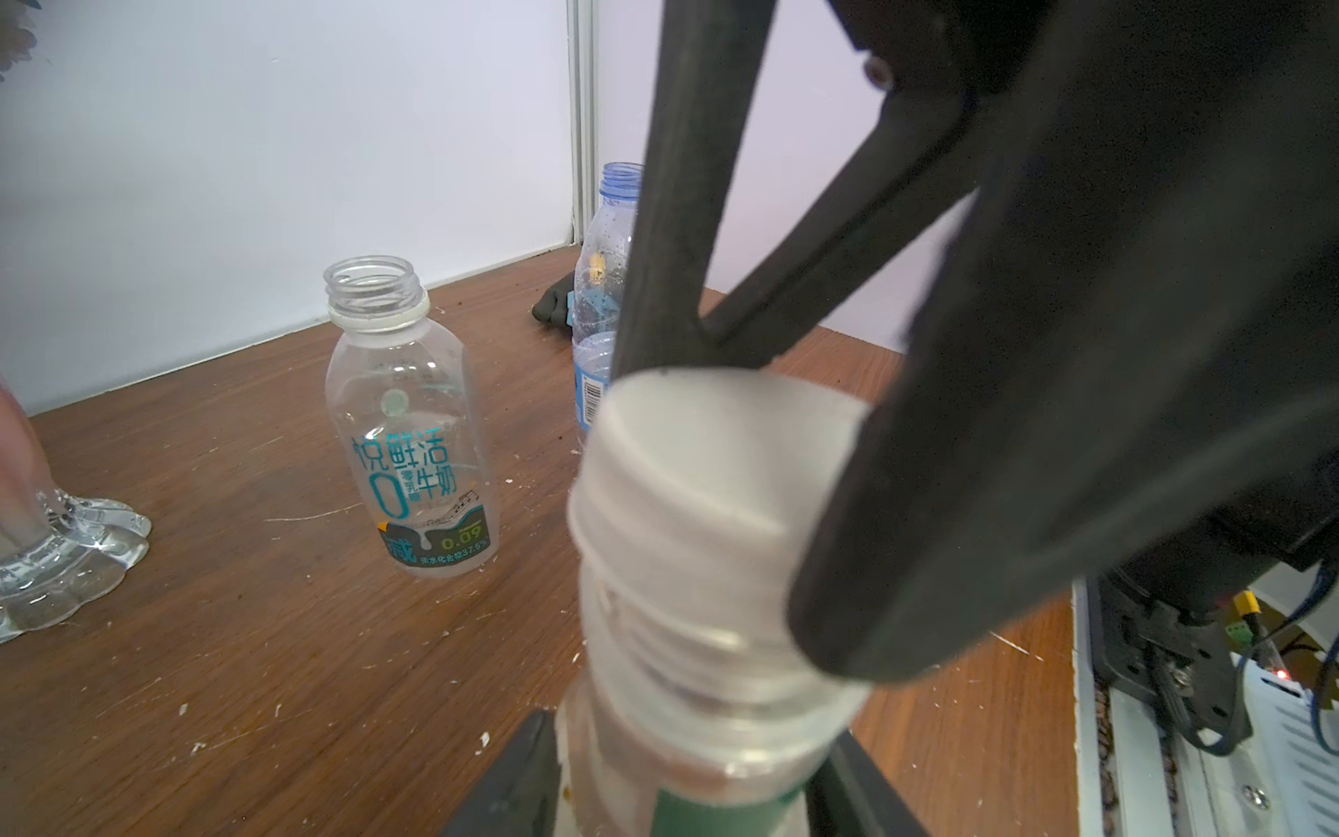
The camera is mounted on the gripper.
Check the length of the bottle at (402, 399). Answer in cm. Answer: 16.4
